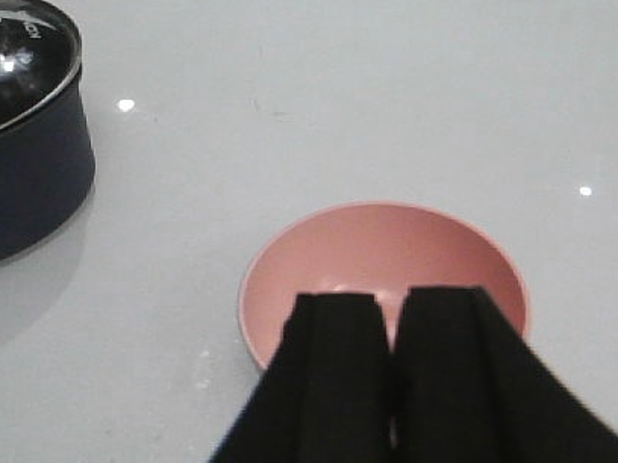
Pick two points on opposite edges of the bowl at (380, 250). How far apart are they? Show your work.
True size ≈ 13.3 cm
Edges: (241, 293), (510, 260)
Apparent size = √((510 - 241)² + (293 - 260)²) = 271 px
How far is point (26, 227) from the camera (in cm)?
43.8
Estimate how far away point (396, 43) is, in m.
0.687
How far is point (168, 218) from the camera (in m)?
0.476
